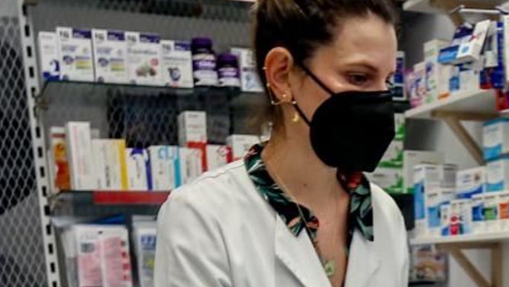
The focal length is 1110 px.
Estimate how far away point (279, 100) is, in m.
1.39
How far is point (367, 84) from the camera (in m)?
1.38
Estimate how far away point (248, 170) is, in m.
1.38
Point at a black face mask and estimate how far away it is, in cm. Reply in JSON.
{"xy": [352, 128], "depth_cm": 136.8}
